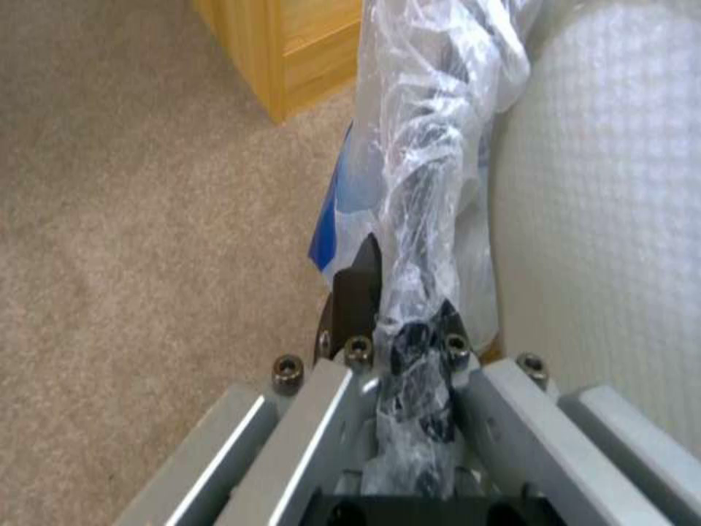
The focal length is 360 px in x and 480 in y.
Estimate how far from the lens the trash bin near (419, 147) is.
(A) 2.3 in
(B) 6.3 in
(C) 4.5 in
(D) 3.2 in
C
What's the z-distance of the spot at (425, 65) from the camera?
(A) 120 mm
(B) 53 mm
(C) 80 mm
A
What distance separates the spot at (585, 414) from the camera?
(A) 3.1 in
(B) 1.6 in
A
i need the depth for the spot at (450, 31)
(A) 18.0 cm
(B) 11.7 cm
B
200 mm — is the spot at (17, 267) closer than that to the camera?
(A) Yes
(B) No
B
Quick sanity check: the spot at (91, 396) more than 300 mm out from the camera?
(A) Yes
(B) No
A
